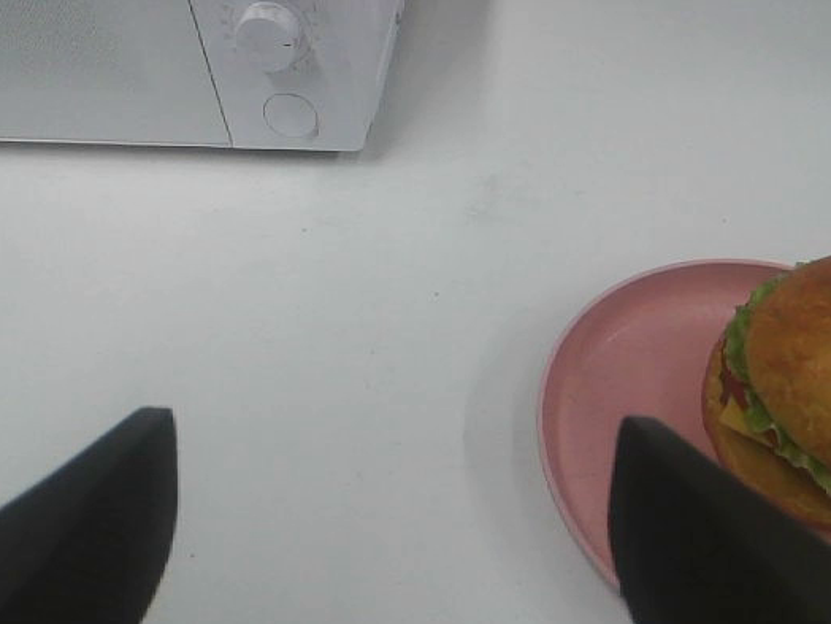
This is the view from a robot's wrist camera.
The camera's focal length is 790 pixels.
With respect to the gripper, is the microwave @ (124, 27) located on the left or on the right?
Left
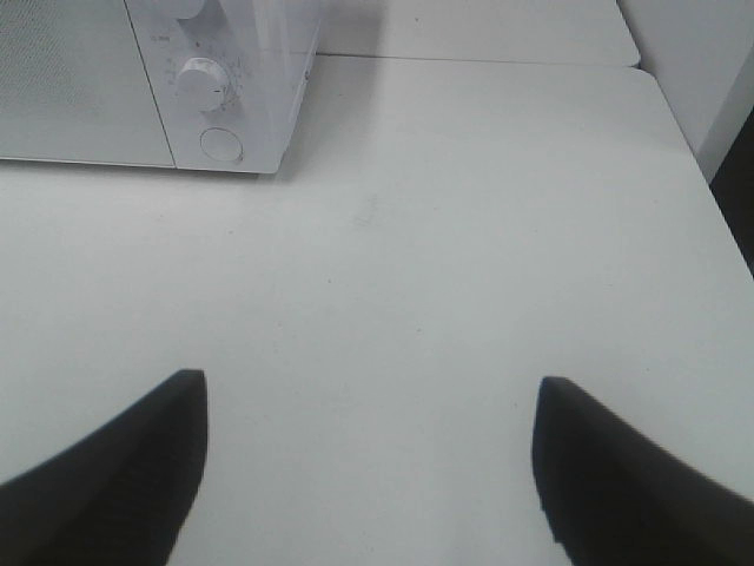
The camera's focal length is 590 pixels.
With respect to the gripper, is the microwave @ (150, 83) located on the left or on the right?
Left
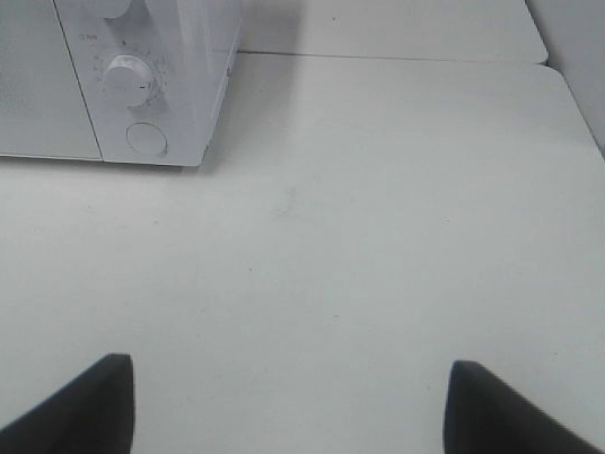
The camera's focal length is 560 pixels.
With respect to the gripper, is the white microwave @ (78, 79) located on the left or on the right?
Left
